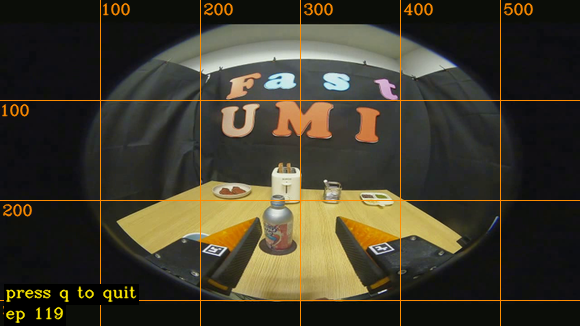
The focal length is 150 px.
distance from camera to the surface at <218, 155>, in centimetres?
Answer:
About 109 centimeters.
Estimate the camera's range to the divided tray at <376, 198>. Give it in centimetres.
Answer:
About 71 centimeters.
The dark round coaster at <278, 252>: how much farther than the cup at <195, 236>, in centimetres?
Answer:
About 8 centimeters.
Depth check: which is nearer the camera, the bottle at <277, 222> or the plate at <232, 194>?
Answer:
The bottle.
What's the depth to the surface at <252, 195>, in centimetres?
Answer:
About 79 centimeters.
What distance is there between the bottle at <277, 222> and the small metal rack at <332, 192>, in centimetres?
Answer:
About 47 centimeters.
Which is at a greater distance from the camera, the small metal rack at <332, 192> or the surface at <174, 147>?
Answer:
The surface at <174, 147>.
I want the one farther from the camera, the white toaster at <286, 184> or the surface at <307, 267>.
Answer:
The white toaster at <286, 184>.
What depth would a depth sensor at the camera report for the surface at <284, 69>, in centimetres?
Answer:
About 91 centimeters.
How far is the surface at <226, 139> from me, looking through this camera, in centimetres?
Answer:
About 106 centimeters.
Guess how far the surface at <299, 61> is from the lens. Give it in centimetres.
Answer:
About 88 centimeters.
